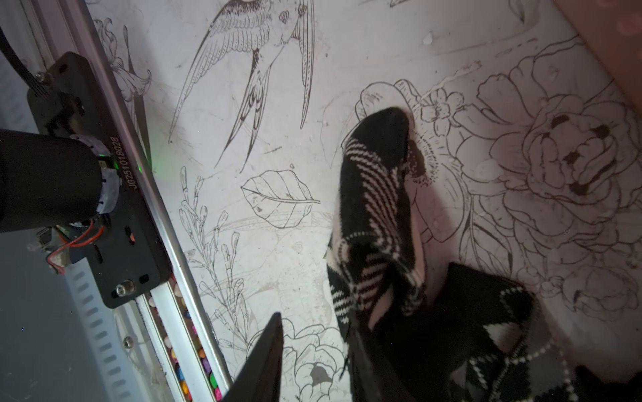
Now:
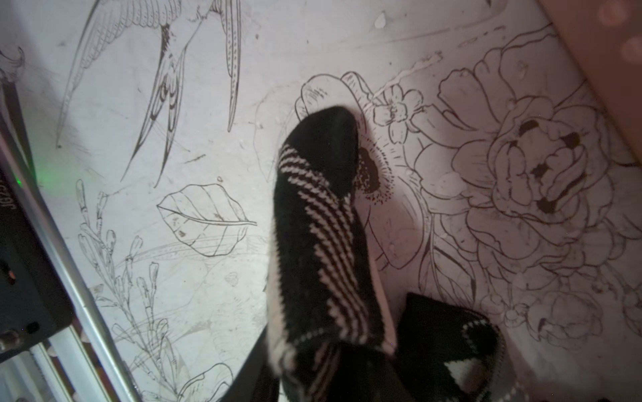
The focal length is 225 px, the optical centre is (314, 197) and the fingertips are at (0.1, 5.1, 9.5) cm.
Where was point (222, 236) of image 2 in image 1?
[291, 211]
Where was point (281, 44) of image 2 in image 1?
[345, 60]
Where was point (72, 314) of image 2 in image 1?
[170, 272]
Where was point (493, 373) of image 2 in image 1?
[529, 329]
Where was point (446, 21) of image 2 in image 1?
[484, 36]
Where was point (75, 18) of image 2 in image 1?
[190, 47]
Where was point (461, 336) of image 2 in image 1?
[499, 301]
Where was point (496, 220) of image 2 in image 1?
[531, 201]
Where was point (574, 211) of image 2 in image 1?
[606, 193]
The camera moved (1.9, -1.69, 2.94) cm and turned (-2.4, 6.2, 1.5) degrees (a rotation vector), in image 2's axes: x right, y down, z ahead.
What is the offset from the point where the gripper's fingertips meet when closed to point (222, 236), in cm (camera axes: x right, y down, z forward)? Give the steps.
In image 1: (291, 211)
Lens distortion: small
Without the rotation = (291, 211) rotated by (2.4, -6.2, -1.5) degrees = (266, 203)
Disparity in x = 266 - 222 = 44 px
Pixels from centre = 266 - 314 = -48 px
Depth = (focal length · move right - pixels from centre · move ahead) / disparity = (225 · 1.9 - (-48) · 2.94) / 44 = (427.5 - (-141.12)) / 44 = 568.62 / 44 = 12.9 cm
Right of the camera = (x - centre x) · depth / focal length = (222 - 314) · 12.9 / 225 = -5.3 cm
Down from the camera = (y - centre y) · depth / focal length = (236 - 197) · 12.9 / 225 = 2.2 cm
From the fingertips = (right, down, depth) - fingertips = (-5.3, 2.2, 12.9) - (0.1, 5.1, 9.5) = (-5.4, -2.9, 3.4) cm
Would closing now pinch that exact spot? no
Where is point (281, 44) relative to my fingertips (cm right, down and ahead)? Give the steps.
In image 1: (345, 60)
Lens distortion: small
Without the rotation = (345, 60) rotated by (2.4, -6.2, -1.5) degrees = (317, 47)
Disparity in x = 317 - 281 = 36 px
Pixels from centre = 317 - 314 = 3 px
Depth = (focal length · move right - pixels from centre · move ahead) / disparity = (225 · 1.9 - 3 · 2.94) / 36 = (427.5 - 8.82) / 36 = 418.68 / 36 = 11.6 cm
Right of the camera ≈ -1.7 cm
Down from the camera ≈ -7.3 cm
From the fingertips = (right, down, depth) - fingertips = (-1.7, -7.3, 11.6) - (0.1, 5.1, 9.5) = (-1.8, -12.4, 2.1) cm
Would closing now pinch that exact spot? no
